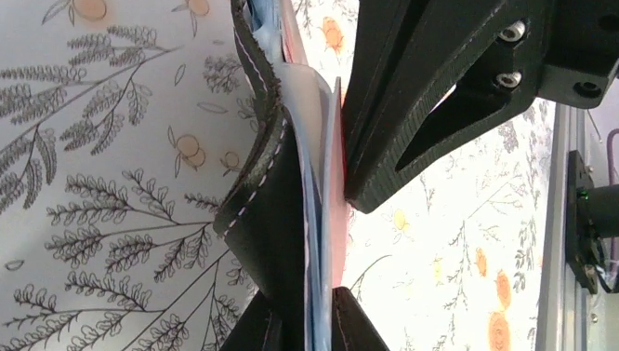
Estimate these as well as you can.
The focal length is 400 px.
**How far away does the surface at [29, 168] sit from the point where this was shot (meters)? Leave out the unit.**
0.116

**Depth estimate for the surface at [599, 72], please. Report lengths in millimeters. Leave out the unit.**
123

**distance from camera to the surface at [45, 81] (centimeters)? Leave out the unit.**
12.4

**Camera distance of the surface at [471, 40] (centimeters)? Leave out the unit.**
10.0

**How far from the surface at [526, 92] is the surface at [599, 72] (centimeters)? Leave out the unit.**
2.0

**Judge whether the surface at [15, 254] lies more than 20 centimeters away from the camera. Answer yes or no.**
No

